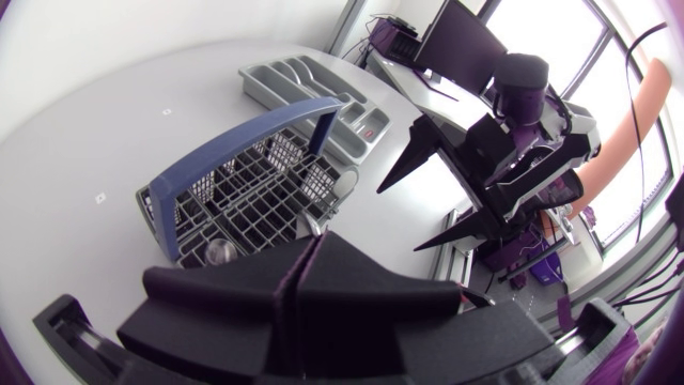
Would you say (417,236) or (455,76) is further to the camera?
(455,76)

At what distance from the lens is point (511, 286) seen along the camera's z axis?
158.7 cm

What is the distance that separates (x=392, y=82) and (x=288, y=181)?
1.084 meters

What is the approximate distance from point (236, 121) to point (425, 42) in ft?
3.507

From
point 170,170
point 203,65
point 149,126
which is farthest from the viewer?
point 203,65

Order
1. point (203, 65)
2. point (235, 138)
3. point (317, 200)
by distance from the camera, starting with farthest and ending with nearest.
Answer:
point (203, 65)
point (317, 200)
point (235, 138)

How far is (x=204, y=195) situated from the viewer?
0.722 feet

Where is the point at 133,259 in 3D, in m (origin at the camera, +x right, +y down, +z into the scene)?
(-0.267, 0.114, 0.228)

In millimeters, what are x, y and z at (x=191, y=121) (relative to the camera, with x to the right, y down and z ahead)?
(-282, -107, 422)

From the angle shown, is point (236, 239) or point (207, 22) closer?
point (236, 239)

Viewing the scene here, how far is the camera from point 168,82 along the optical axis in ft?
1.514

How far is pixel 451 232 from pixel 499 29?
2.259m

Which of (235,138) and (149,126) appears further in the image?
(149,126)

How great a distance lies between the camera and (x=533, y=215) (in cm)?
100.3

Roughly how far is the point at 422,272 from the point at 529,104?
0.361 m

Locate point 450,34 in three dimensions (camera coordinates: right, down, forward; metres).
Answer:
(0.642, -0.757, 1.042)

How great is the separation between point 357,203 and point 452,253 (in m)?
0.227

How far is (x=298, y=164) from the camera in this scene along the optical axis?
0.297m

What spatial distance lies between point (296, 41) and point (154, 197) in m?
1.191

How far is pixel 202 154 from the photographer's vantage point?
0.445 ft

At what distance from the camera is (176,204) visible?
19.8 centimetres

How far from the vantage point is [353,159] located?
1.600 ft

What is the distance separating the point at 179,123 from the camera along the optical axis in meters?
0.405
